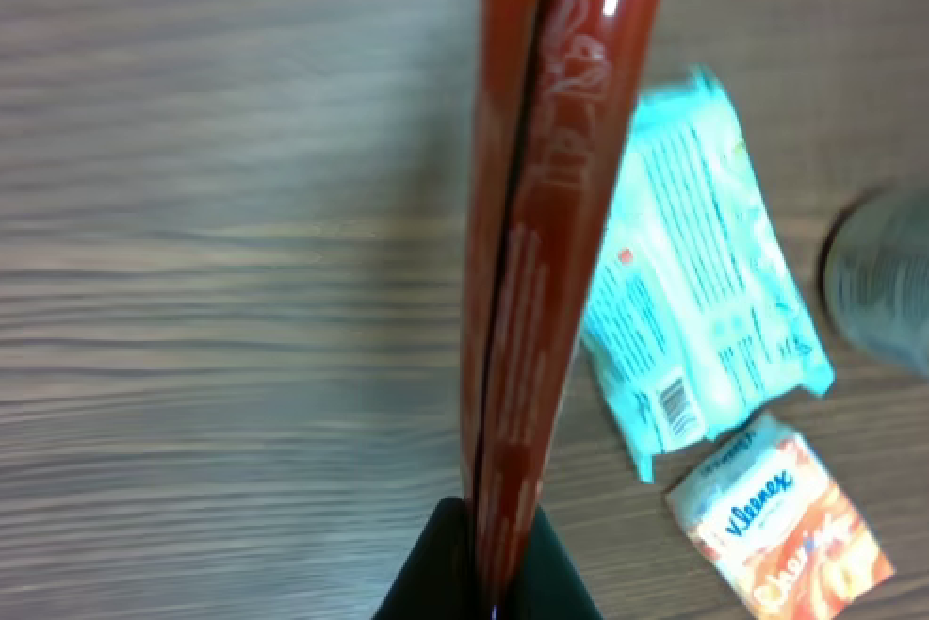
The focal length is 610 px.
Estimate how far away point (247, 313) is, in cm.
19.9
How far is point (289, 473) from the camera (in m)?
0.212
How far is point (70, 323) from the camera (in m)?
0.191
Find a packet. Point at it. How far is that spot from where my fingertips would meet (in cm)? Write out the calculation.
Where the fingertips would meet: pixel (498, 532), depth: about 9.5 cm
Packet: pixel (771, 521), depth: about 21.7 cm
Forward = object depth - fingertip depth = 21.7 - 9.5 = 12.2 cm
Right of the fingertips: about 9.7 cm
Down from the fingertips: about 4.1 cm
Straight-line distance = sqrt(forward^2 + right^2 + down^2) = sqrt(12.2^2 + 9.7^2 + 4.1^2) = 16.1 cm
